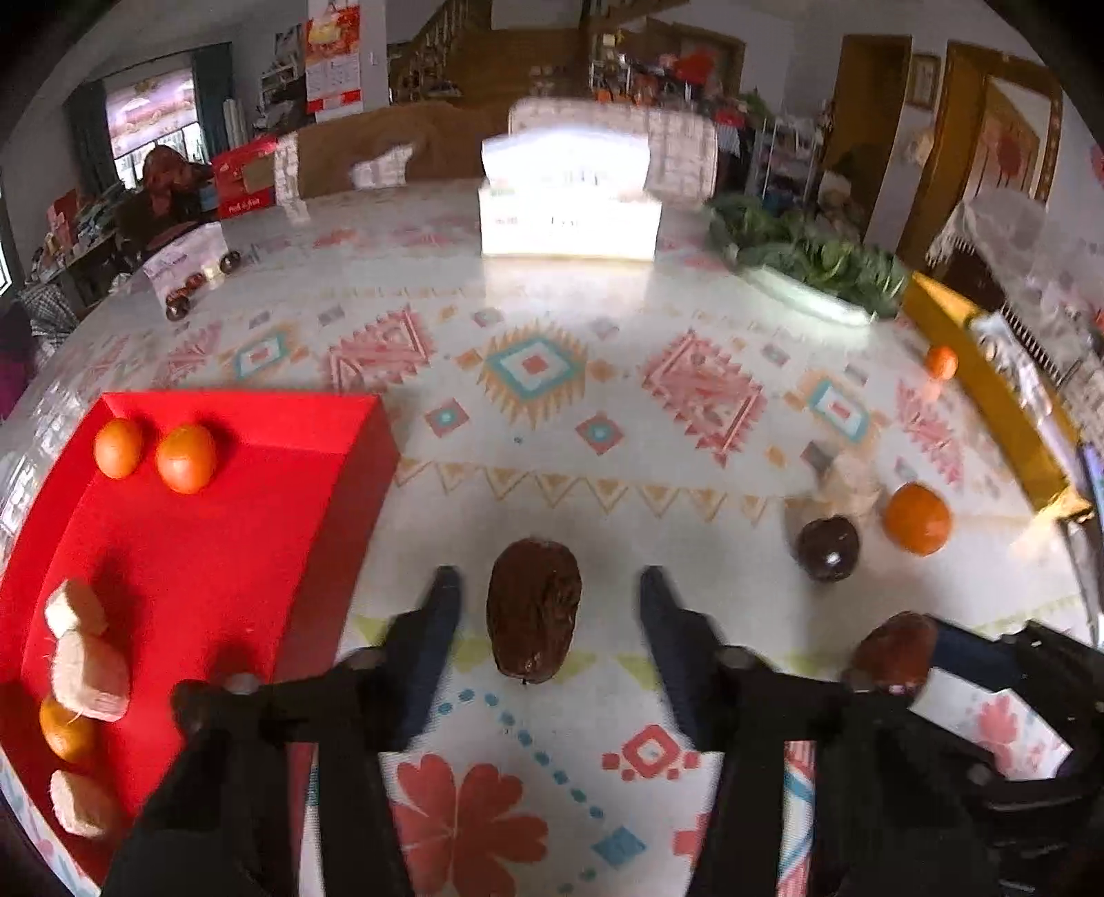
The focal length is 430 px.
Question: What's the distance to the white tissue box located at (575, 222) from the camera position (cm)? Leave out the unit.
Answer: 28.4

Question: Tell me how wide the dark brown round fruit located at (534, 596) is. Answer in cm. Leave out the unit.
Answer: 2.6

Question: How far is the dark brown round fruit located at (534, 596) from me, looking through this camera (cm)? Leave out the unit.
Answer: 11.6

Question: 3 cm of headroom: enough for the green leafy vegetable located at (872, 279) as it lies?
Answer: nope

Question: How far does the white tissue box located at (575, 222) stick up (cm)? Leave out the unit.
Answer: 5.1

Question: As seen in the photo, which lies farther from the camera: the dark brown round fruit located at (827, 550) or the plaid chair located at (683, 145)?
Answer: plaid chair

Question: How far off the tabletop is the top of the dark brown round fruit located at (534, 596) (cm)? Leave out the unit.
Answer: 2.5

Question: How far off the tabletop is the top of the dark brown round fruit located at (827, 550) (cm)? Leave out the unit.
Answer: 2.4

